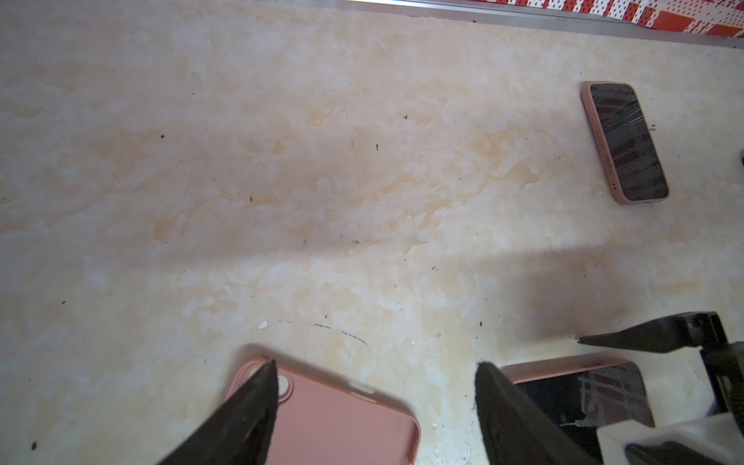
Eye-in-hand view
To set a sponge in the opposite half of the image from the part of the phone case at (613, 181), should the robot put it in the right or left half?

Left

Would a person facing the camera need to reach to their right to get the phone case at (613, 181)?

No

